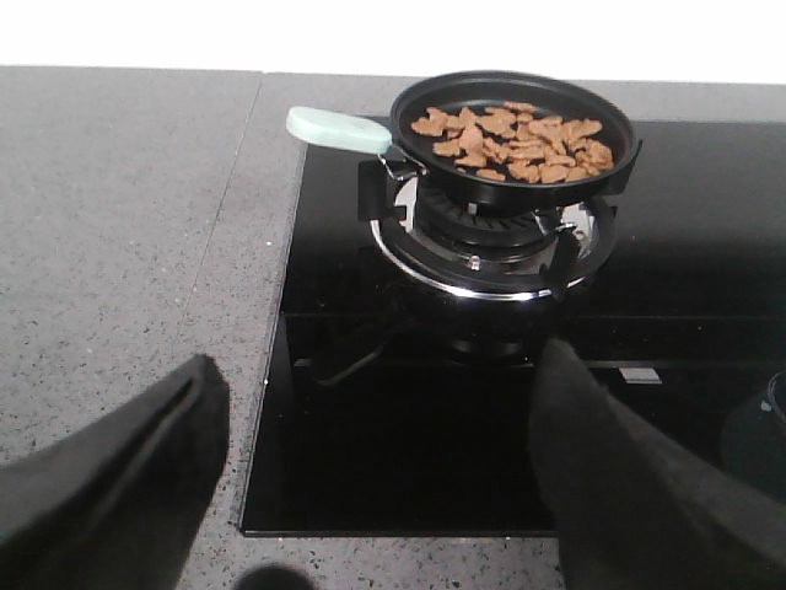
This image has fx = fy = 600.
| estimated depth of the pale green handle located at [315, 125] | 33.0 cm |
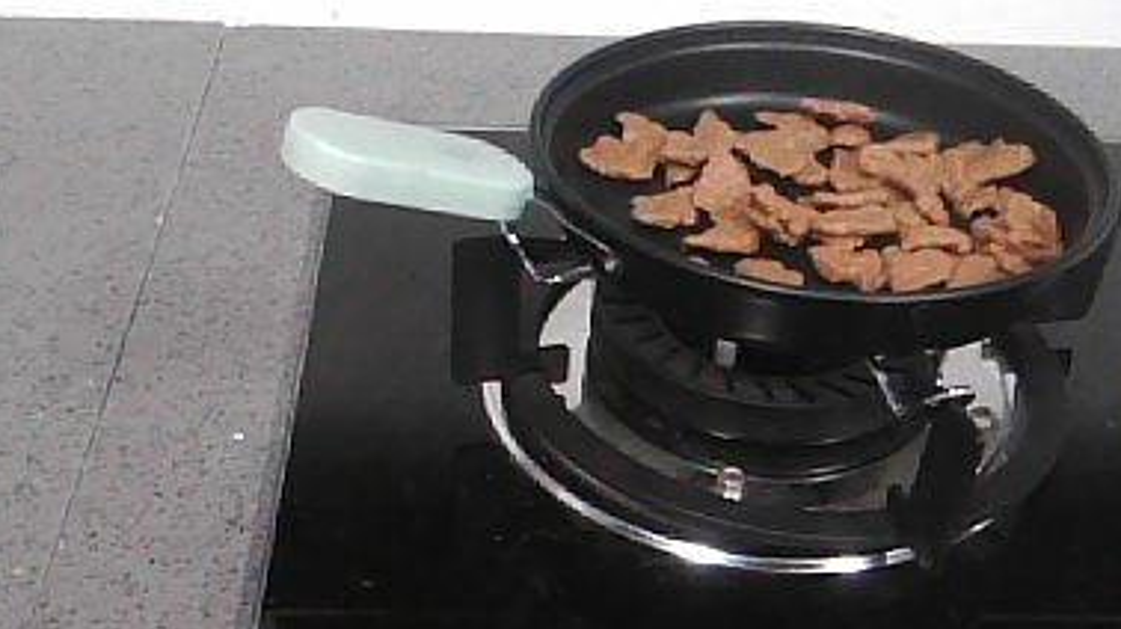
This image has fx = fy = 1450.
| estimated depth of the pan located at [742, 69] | 47.6 cm |
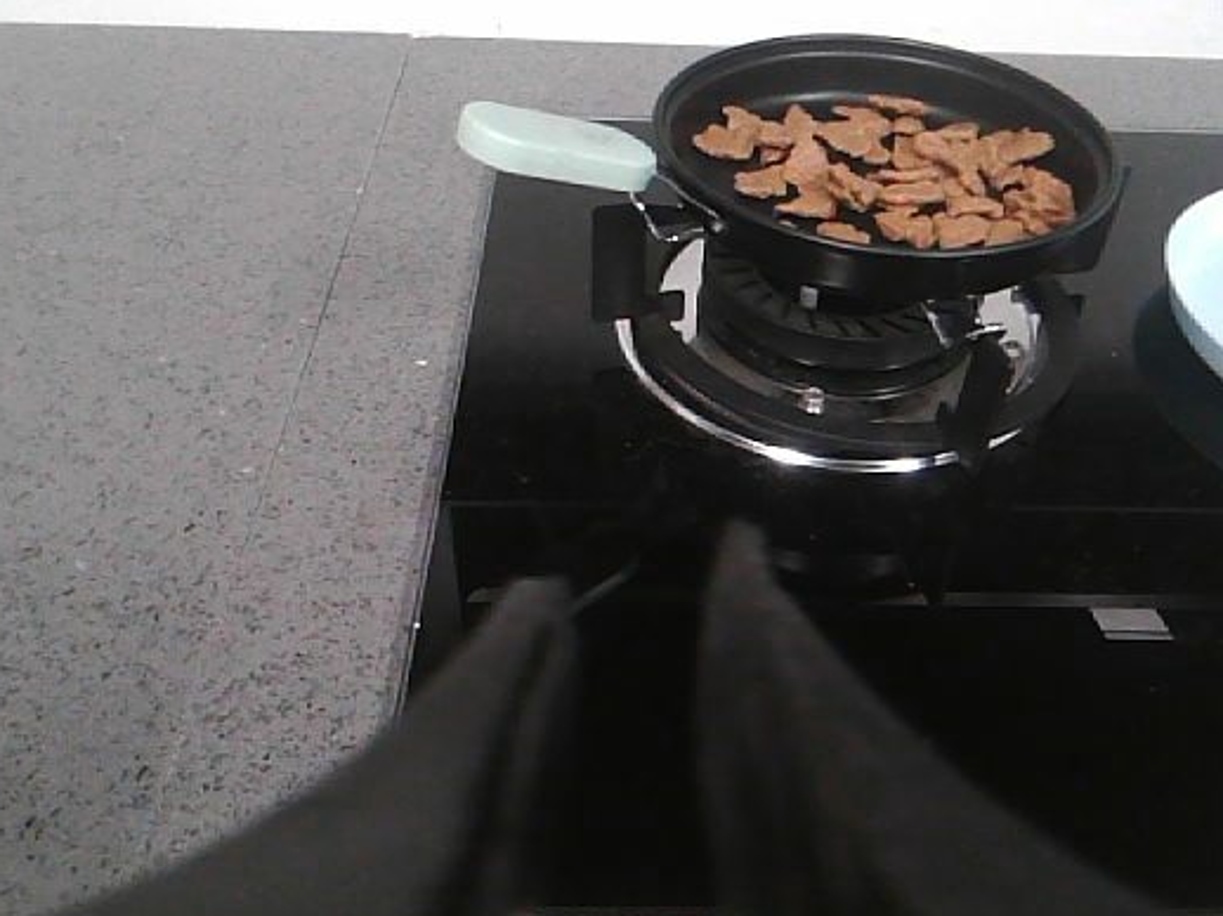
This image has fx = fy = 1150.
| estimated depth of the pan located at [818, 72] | 47.7 cm |
